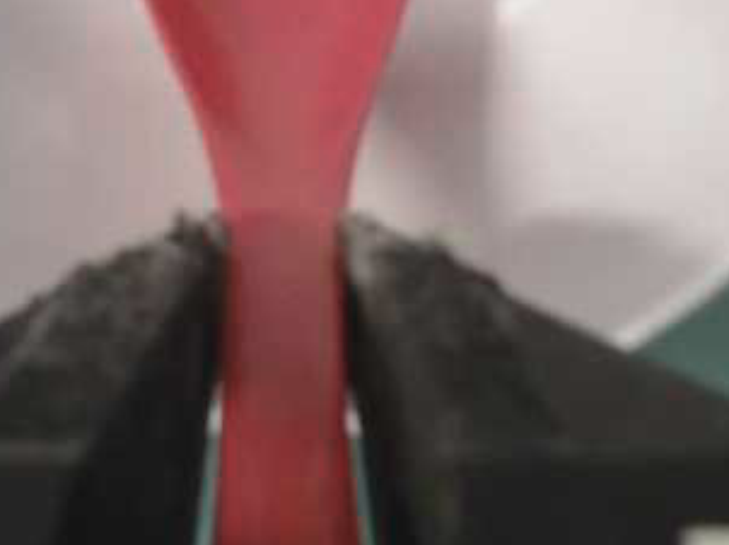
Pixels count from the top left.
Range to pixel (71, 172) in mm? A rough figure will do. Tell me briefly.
I'd estimate 218 millimeters.
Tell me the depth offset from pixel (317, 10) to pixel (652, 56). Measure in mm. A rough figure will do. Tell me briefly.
I'd say 28 millimeters.
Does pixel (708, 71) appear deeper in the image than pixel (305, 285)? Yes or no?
yes
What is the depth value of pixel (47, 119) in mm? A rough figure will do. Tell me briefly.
I'd estimate 222 millimeters.
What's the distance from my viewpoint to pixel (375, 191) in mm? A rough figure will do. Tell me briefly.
Close to 217 millimeters.
